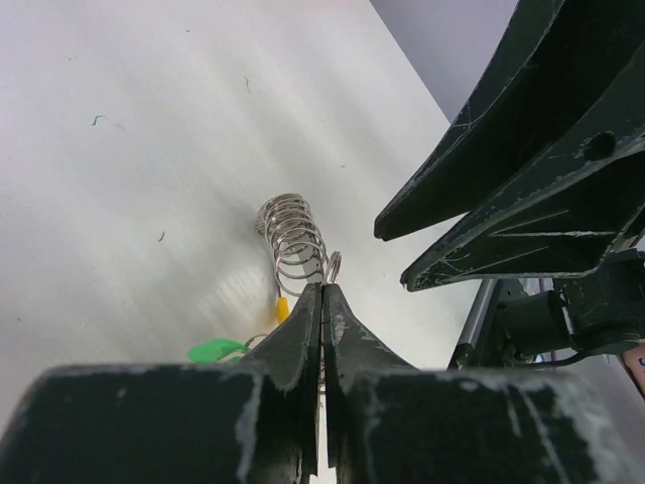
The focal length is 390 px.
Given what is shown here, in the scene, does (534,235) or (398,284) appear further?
(398,284)

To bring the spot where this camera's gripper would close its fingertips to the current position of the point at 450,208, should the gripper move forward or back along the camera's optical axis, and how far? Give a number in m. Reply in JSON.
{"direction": "forward", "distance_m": 0.028}

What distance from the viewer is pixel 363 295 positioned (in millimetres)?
321

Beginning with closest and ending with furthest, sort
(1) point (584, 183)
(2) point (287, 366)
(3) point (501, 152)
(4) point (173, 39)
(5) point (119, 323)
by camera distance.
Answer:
(2) point (287, 366) < (1) point (584, 183) < (3) point (501, 152) < (5) point (119, 323) < (4) point (173, 39)

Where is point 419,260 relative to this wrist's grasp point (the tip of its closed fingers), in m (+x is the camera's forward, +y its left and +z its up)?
(0.002, -0.037, 0.012)

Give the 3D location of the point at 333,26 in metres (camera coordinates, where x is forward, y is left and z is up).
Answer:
(0.475, -0.005, 0.261)

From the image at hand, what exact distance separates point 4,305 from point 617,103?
237 millimetres

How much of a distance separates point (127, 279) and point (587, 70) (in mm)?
220

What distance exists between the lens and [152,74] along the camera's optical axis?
0.266 metres

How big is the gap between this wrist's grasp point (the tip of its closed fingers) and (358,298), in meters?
0.170

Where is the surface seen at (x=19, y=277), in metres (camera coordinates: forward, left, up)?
(0.173, 0.137, -0.016)

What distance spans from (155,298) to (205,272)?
0.110ft

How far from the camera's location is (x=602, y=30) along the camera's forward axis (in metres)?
0.128

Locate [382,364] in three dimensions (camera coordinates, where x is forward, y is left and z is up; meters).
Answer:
(0.076, -0.010, -0.024)

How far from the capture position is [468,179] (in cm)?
16.9

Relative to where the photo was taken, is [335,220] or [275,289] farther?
[335,220]

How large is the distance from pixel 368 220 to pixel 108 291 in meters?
0.231

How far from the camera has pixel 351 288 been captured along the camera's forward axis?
0.314 meters

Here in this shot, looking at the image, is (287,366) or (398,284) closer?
(287,366)

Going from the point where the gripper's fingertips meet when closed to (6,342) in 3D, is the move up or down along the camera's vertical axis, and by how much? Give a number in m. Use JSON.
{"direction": "down", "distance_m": 0.023}

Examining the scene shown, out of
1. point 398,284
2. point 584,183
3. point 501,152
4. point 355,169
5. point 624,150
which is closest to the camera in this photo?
point 624,150

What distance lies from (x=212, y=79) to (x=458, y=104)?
0.459 m

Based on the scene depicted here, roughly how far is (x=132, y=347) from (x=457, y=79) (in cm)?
60.6

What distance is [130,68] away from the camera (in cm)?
25.6

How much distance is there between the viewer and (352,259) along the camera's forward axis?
32.9 centimetres

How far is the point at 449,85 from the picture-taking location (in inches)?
24.75

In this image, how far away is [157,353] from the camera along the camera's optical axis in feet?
0.652
